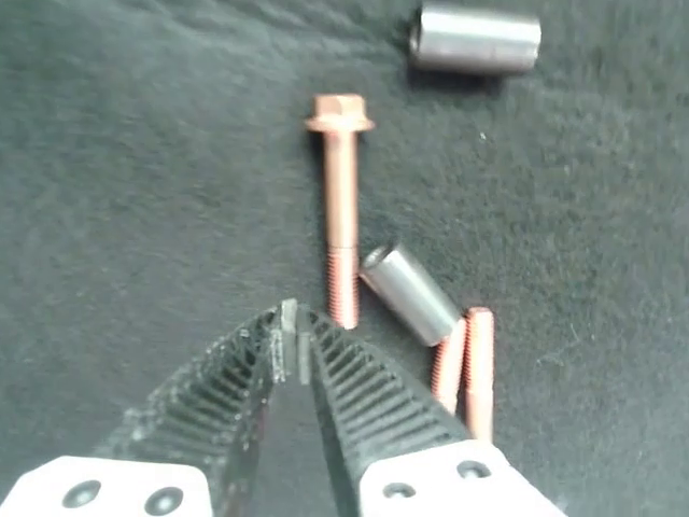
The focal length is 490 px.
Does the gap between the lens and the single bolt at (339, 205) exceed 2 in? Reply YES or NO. YES
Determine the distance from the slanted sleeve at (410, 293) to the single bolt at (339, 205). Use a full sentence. Measured point to point, the slanted sleeve at (410, 293) and the single bolt at (339, 205) are 1.4 in apart.
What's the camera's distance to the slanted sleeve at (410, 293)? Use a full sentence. The z-distance from the camera to the slanted sleeve at (410, 293) is 5.9 in.
